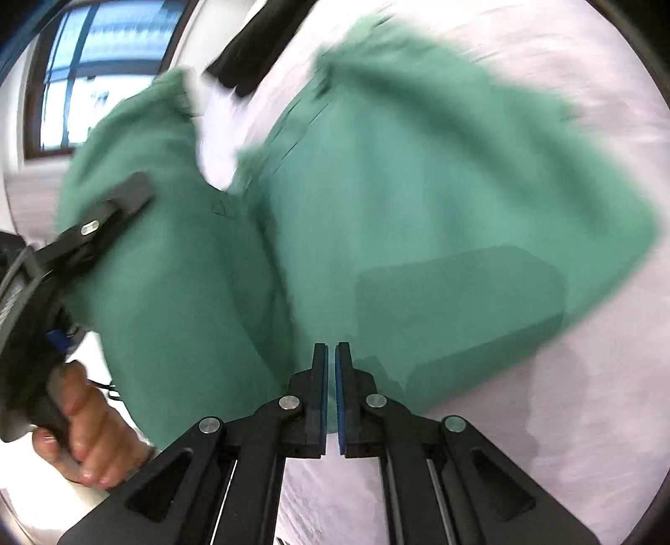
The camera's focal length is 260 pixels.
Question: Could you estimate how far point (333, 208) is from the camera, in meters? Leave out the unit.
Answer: 0.14

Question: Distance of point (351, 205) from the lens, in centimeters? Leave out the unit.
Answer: 13

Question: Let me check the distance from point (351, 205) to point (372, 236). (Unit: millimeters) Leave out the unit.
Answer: 22

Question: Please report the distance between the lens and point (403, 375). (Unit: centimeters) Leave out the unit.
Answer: 11

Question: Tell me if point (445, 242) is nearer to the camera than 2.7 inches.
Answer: no

